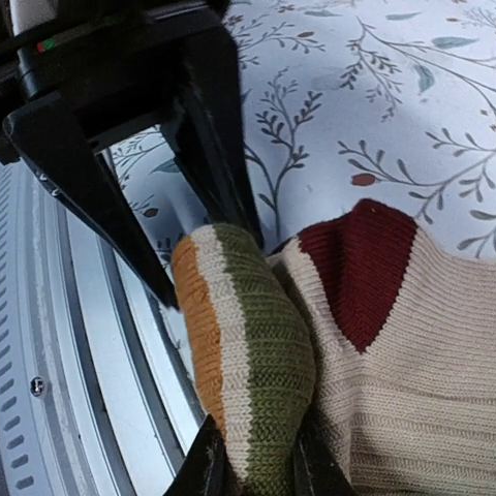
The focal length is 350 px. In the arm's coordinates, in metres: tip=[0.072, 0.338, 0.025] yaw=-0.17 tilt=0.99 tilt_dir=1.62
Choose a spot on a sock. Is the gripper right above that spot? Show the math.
Sock: at (249, 338)
Going straight down, the gripper lands at: (259, 425)
Offset right in the picture: about 0.005 m, ignoring height (the point only appears left of the landing spot because of the viewpoint)
Offset up in the picture: about 0.021 m
Picture right, in the arm's axes = (cos(yaw), sin(yaw)) = (cos(-0.17), sin(-0.17)) = (0.986, -0.169)
Picture up, in the arm's axes = (-sin(yaw), cos(yaw)) = (0.169, 0.986)
Move = offset right * picture right + offset up * picture up = 0.005 * (0.986, -0.169) + 0.021 * (0.169, 0.986) = (0.008, 0.020) m
Target = tip + move = (0.072, 0.338) + (0.008, 0.020) = (0.080, 0.358) m
Length of the move = sqrt(0.008^2 + 0.020^2) = 0.022 m
Lined up (within 0.02 m)? 0.022 >= 0.02, so no
